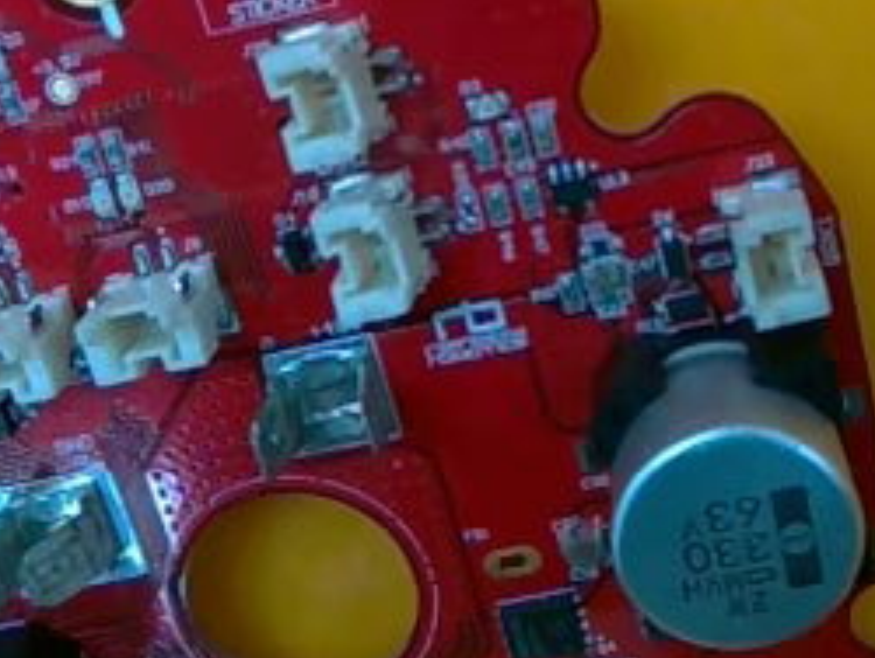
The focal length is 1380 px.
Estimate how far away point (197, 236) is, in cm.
9.7
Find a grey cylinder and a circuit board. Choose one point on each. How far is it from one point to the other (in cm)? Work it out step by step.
Grey cylinder: at (719, 502), depth ≈ 8.9 cm
Circuit board: at (138, 215), depth ≈ 9.7 cm
Difference across the image ≈ 4.4 cm
Depth difference = 9.7 − 8.9 = 0.8 cm
Distance = √(difference across the image² + depth difference²) = √(4.4² + 0.8²) = 4.5 cm
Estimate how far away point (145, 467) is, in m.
0.103
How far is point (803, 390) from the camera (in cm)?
9.6
